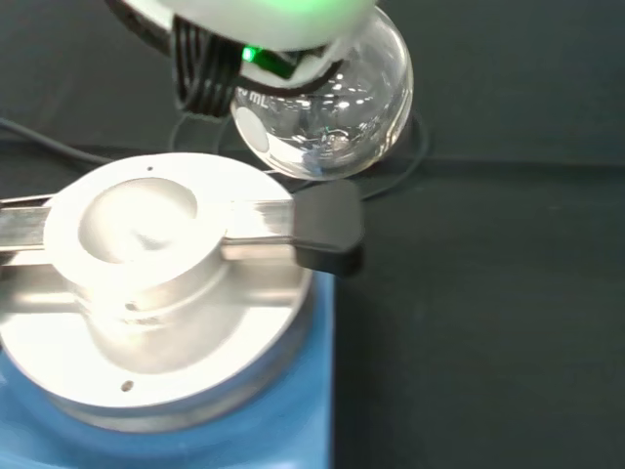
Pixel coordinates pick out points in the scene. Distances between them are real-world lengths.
Operator: Please give distance of the spot at pixel [11, 111] from the spot at pixel [396, 277].
Robot: 34.5 cm
Operator: What depth would a depth sensor at the camera report for the black clamp knob at [329, 228]?
Robot: 24.6 cm
Operator: Depth to the spot at pixel [515, 48], please.
Robot: 53.0 cm
Operator: need distance the spot at pixel [338, 441] to the black clamp knob at [329, 228]
Robot: 12.3 cm
Operator: Compare the depth of the spot at pixel [396, 277] and the spot at pixel [11, 111]; which is closer to the camera?
Robot: The spot at pixel [396, 277]
